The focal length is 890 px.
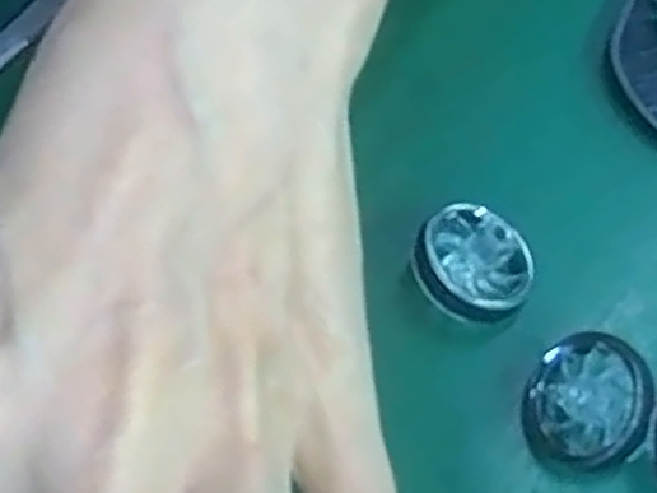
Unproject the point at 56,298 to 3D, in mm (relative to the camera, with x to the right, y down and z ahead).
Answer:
(-39, 7, 139)

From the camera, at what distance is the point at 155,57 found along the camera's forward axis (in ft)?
0.47

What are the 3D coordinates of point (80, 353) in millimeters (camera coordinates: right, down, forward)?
(-35, 15, 138)

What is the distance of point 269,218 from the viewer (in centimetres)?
14.7

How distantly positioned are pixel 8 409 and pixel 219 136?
4.9 centimetres

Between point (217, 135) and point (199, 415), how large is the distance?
0.04m

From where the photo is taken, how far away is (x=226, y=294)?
0.14 m

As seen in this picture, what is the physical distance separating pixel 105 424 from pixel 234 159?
0.141 feet

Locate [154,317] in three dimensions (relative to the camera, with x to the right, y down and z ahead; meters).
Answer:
(-0.025, 0.010, 0.138)

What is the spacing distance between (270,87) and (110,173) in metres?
0.03

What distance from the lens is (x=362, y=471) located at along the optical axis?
15.1cm

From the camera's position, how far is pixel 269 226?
147 millimetres

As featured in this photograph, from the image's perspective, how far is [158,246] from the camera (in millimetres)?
140

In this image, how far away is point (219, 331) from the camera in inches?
5.57

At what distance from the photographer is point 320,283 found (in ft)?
0.50

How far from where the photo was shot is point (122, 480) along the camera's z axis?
5.30 inches

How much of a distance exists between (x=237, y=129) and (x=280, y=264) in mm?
23

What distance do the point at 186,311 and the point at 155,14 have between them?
0.05 metres
